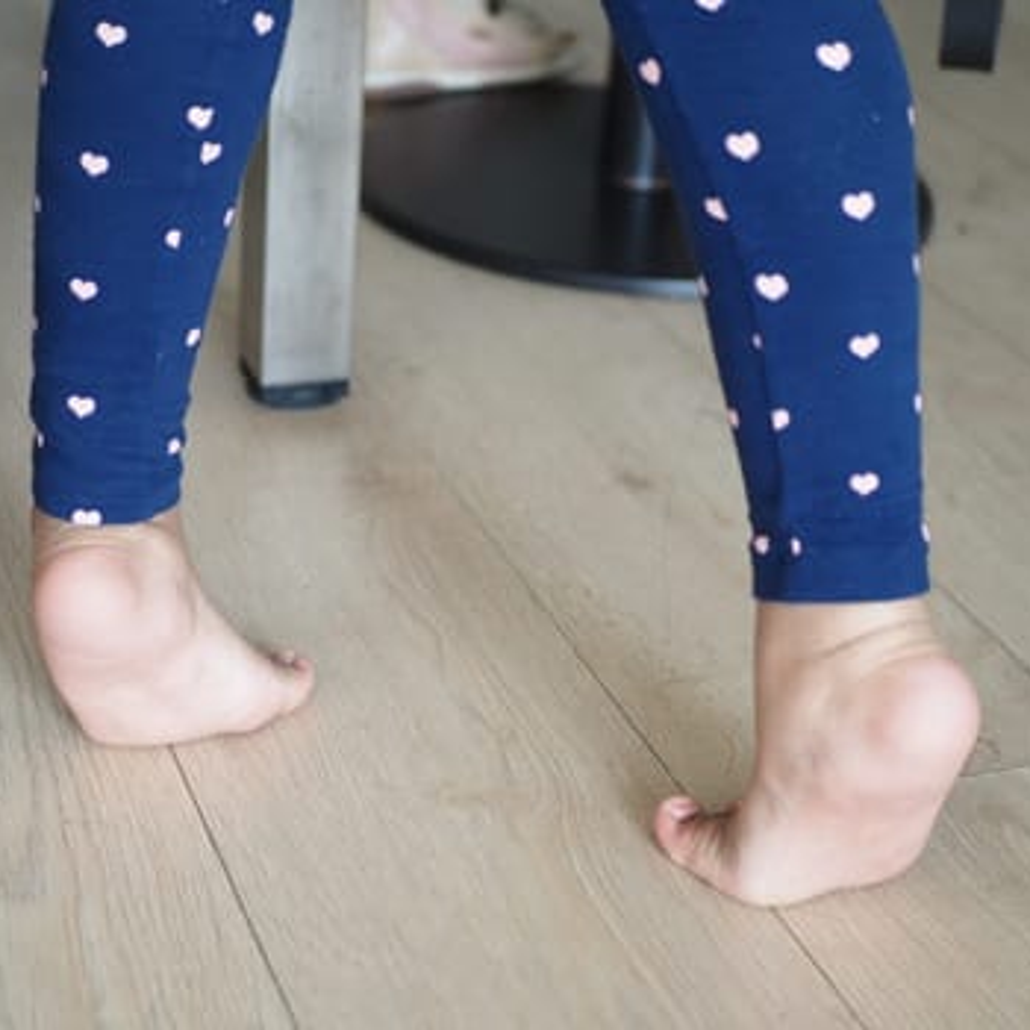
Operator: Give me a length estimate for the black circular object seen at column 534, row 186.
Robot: 1.3 feet
